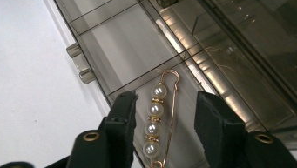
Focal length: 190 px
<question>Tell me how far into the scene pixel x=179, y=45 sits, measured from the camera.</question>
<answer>16 centimeters</answer>
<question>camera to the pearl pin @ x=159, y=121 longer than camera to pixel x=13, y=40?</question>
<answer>no</answer>
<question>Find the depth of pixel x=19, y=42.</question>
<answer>17 centimeters</answer>
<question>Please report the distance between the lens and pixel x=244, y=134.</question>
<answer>7 centimeters</answer>
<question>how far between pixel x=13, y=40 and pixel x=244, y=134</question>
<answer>20 centimeters</answer>
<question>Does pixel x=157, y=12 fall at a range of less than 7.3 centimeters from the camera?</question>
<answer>no</answer>
